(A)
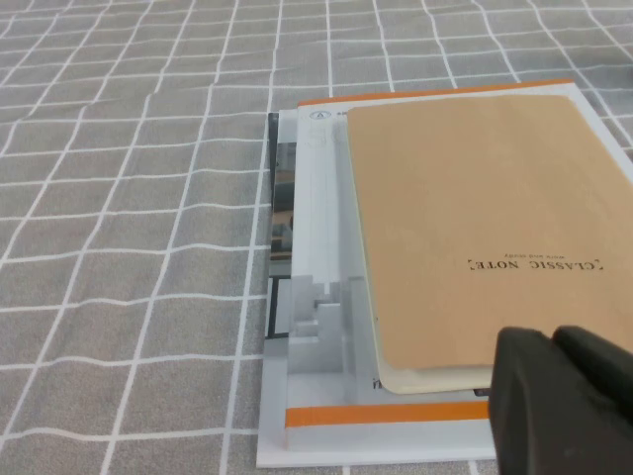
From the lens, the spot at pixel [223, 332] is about 0.293 metres away.
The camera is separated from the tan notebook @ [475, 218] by 0.291 metres.
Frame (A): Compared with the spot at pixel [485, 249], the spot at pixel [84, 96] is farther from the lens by 0.230 metres.
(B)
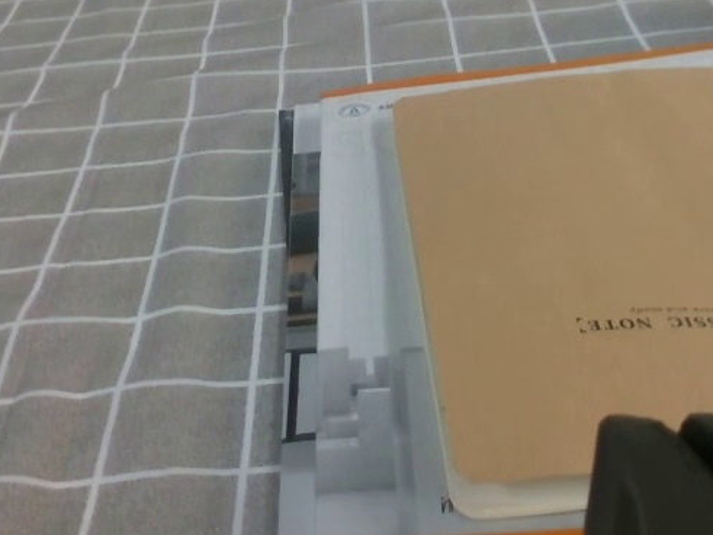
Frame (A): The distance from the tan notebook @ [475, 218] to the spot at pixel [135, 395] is 0.178 metres.
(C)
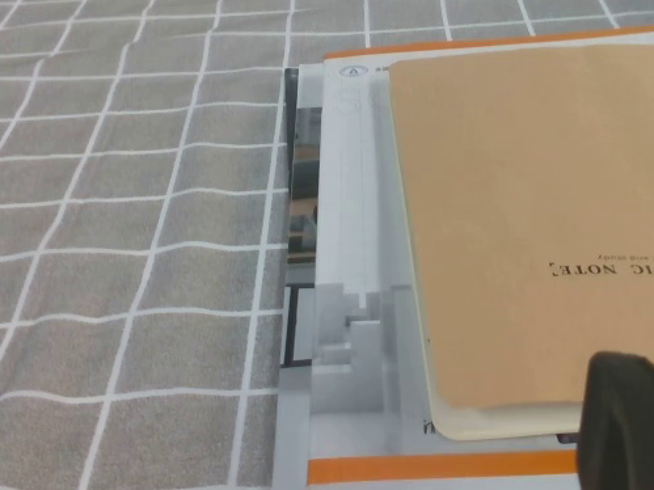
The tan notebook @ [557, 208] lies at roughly 0.289 metres from the camera.
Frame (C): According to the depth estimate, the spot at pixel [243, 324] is 0.306 metres from the camera.
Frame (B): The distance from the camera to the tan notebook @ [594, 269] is 0.288 metres.
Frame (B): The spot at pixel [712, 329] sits 0.263 metres from the camera.
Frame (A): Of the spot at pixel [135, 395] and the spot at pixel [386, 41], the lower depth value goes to the spot at pixel [135, 395].
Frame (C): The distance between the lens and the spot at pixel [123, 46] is 0.497 metres.
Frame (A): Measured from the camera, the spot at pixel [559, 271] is 0.261 metres away.
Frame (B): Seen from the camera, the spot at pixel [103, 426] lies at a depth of 0.301 metres.
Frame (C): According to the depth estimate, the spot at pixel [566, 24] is 0.465 metres from the camera.
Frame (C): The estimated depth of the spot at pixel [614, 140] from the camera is 0.319 metres.
